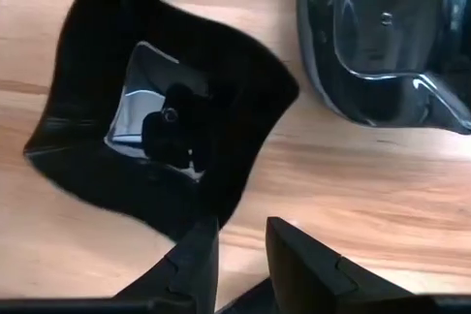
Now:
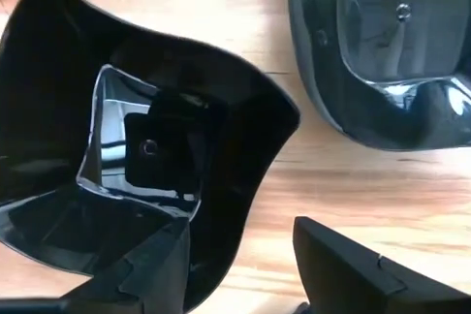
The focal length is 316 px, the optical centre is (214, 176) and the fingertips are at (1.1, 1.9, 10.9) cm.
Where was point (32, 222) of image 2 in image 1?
[67, 166]
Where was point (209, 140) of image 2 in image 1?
[221, 112]
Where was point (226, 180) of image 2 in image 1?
[230, 150]
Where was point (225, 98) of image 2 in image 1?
[238, 75]
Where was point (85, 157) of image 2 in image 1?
[114, 120]
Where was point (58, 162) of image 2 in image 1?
[93, 122]
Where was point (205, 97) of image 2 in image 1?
[222, 74]
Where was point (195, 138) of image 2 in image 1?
[209, 110]
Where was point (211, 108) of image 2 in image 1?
[226, 84]
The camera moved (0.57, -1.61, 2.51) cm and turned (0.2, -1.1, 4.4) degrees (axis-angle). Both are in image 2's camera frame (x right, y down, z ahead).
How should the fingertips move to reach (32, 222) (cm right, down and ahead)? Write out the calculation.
Match in image 1: (67, 166)
Lens distortion: small
With the camera's turn undone = (67, 166) rotated by (-0.2, 1.1, -4.4) degrees = (74, 178)
Shift in y = 178 − 222 = -44 px
Pixels from centre = 178 − 176 = 2 px
Depth = (focal length × move down − pixels from centre × move ahead) / shift = (316 × (-1.61) − 2 × 2.51) / (-44) = (-508.76 − 5.02) / (-44) = -513.78 / (-44) = 11.7 cm
Right of the camera = (x − centre x) × depth / focal length = (32 − 214) × 11.7 / 316 = -6.7 cm
Down from the camera = (y − centre y) × depth / focal length = (222 − 176) × 11.7 / 316 = 1.7 cm
Offset = (right, down, depth) − fingertips = (-6.7, 1.7, 11.7) − (1.1, 1.9, 10.9) = (-7.8, -0.2, 0.8) cm
Between the fingers? no
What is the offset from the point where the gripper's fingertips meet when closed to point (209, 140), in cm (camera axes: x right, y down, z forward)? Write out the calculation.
Match in image 1: (221, 112)
Lens distortion: small
With the camera's turn undone = (221, 112) rotated by (-0.2, 1.1, -4.4) degrees = (222, 113)
Shift in y = 113 − 140 = -27 px
Pixels from centre = 113 − 176 = -63 px
Depth = (focal length × move down − pixels from centre × move ahead) / shift = (316 × (-1.61) − (-63) × 2.51) / (-27) = (-508.76 − (-158.13)) / (-27) = -350.63 / (-27) = 13.0 cm
Right of the camera = (x − centre x) × depth / focal length = (209 − 214) × 13.0 / 316 = -0.2 cm
Down from the camera = (y − centre y) × depth / focal length = (140 − 176) × 13.0 / 316 = -1.5 cm
Offset = (right, down, depth) − fingertips = (-0.2, -1.5, 13.0) − (1.1, 1.9, 10.9) = (-1.3, -3.4, 2.1) cm
Between the fingers? no
